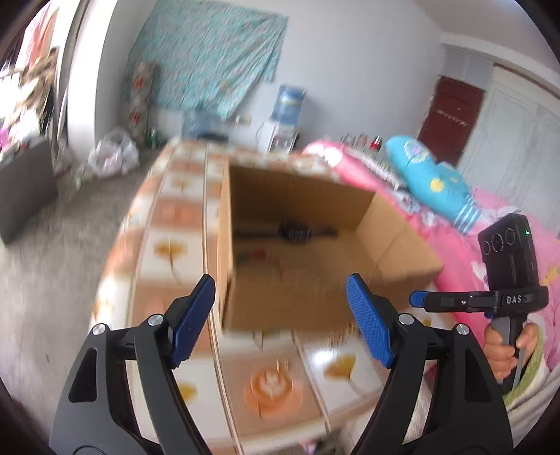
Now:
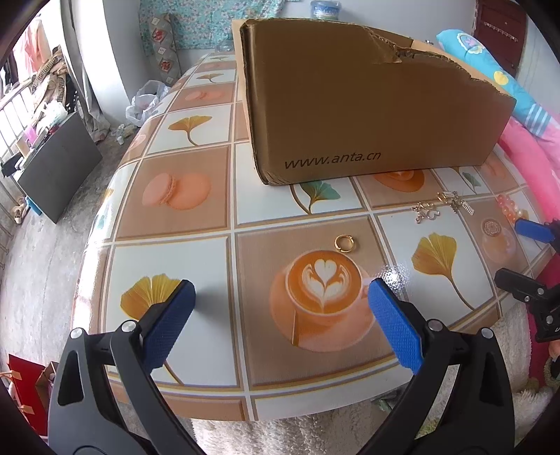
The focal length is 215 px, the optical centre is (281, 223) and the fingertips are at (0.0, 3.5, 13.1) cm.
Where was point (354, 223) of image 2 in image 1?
[289, 355]
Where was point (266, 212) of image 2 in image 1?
[236, 350]
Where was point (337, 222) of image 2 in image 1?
[278, 354]
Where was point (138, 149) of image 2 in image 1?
[127, 266]
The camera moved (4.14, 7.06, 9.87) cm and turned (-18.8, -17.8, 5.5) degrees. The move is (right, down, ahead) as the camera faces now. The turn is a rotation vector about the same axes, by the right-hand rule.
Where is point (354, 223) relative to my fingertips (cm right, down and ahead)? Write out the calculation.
Match in image 1: (289, 355)
Lens distortion: too large to triangulate
Depth by eye ~ 14.0 cm
Right of the camera ~ 5.0 cm
Down from the camera ~ 0.1 cm
Offset = (right, down, depth) - fingertips = (5.0, 0.1, 14.0) - (0.0, 3.5, 13.1) = (5.0, -3.4, 0.9) cm
Between the fingers? no
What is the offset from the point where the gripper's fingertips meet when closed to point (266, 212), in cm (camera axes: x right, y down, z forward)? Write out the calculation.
Match in image 1: (236, 350)
Lens distortion: too large to triangulate
Depth by eye ~ 14.5 cm
Right of the camera = (x - centre x) * depth / focal length = (266 - 281) * 14.5 / 215 = -1.0 cm
Down from the camera = (y - centre y) * depth / focal length = (212 - 223) * 14.5 / 215 = -0.7 cm
Offset = (right, down, depth) - fingertips = (-1.0, -0.7, 14.5) - (0.0, 3.5, 13.1) = (-1.0, -4.2, 1.4) cm
Between the fingers? no
